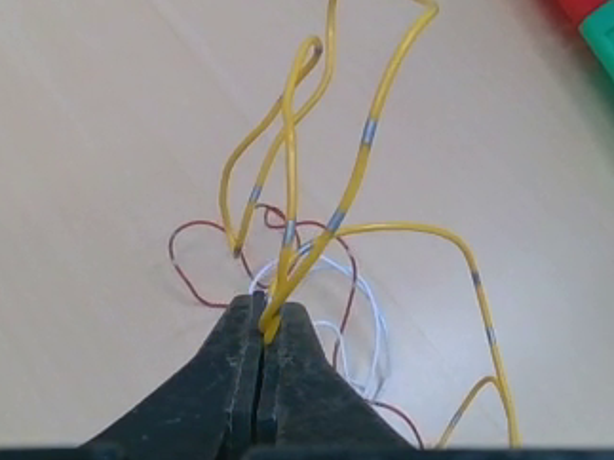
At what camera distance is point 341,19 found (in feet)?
1.453

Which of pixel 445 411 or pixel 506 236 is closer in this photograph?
pixel 445 411

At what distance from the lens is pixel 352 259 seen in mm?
367

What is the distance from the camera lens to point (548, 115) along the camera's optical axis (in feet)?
1.431

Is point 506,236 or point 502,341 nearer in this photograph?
point 502,341

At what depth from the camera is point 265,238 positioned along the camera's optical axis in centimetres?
36.3

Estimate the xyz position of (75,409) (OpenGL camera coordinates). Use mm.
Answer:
(-97, -75, -309)

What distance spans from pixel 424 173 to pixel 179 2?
0.172 m

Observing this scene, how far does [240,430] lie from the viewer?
3.27 inches

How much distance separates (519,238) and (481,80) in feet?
0.346

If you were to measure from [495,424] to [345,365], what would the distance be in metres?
0.074

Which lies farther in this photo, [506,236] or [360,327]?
[506,236]

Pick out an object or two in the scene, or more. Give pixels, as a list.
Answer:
- yellow cable (373,116)

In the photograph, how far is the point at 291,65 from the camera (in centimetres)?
41.9

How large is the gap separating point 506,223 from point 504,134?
0.059 m

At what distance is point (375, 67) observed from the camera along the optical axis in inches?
16.92

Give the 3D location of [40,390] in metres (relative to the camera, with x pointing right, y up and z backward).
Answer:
(-0.111, -0.067, -0.310)

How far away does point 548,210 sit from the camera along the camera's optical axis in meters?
0.403
